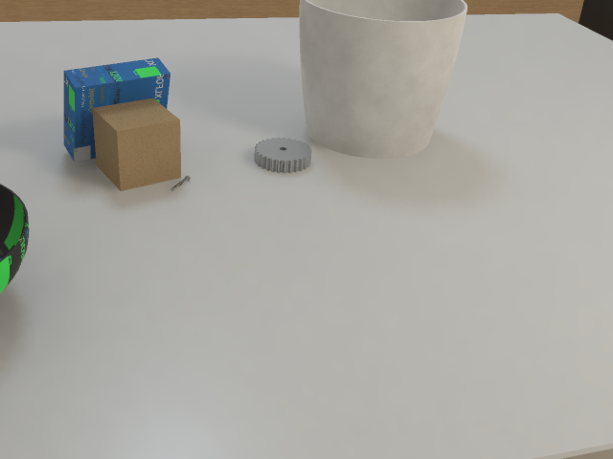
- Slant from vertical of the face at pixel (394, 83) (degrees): 6
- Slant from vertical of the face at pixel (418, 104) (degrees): 8
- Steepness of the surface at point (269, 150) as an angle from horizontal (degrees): 0
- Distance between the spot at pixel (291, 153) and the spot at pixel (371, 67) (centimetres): 10.4
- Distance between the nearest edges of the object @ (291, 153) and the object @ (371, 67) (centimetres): 2.5
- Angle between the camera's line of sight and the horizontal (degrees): 30
